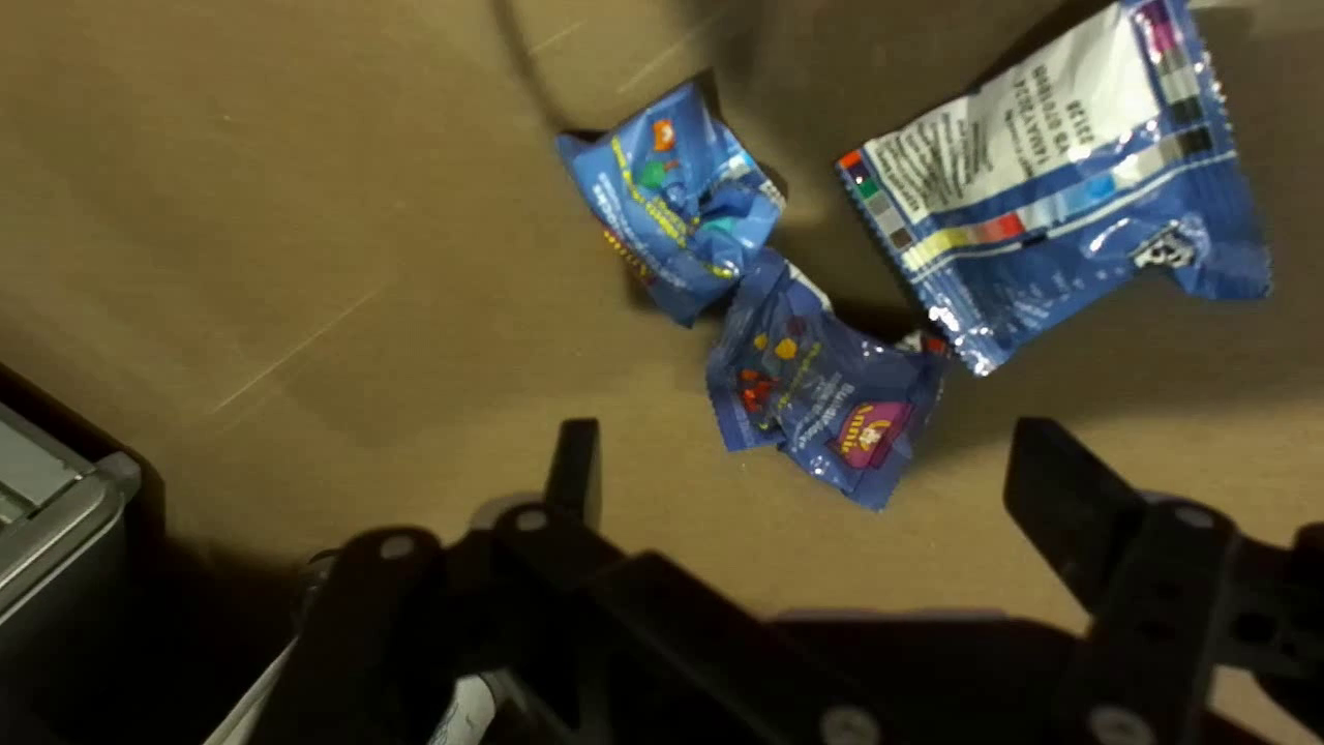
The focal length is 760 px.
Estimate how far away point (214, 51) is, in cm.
25.6
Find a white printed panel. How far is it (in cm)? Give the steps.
Position in the image: (1028, 122)
Endpoints: (993, 79), (1045, 172)
Span in the image = √((1045 - 993)² + (172 - 79)²) = 107 px
True span ≈ 2.4 cm
Distance = focal length × true span / span in the image = 760 × 2.4 / 107 = 17.0 cm
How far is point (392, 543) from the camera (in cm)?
10.7
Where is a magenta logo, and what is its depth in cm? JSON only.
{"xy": [871, 434], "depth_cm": 22.5}
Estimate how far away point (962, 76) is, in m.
0.176
